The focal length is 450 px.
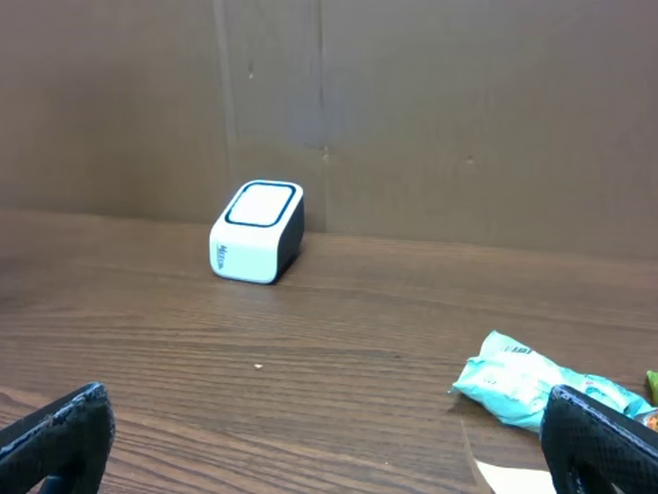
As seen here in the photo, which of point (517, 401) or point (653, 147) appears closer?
point (517, 401)

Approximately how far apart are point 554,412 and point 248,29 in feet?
1.956

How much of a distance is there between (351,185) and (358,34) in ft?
0.636

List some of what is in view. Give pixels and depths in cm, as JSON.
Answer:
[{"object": "cardboard wall", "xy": [466, 110], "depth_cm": 54.9}, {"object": "scanner", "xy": [257, 232], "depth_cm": 50.9}]

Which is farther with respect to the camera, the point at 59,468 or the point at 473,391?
the point at 473,391

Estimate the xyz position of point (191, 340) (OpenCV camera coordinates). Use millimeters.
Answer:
(-133, 91, 428)

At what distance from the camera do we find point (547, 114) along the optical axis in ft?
1.732

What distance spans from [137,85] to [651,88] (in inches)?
25.99

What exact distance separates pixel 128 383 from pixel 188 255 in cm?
25.1

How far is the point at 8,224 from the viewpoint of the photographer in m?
0.725

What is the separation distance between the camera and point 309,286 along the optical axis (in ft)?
1.711

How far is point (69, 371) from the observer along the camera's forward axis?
391 millimetres

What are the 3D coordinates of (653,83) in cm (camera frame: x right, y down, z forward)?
(35.8, -18.1, 48.8)

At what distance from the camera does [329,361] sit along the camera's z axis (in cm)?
39.7

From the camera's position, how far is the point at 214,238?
0.527 metres

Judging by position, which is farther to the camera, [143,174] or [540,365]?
[143,174]

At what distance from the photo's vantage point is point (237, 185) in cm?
67.2

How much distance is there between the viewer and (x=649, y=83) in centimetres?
48.9
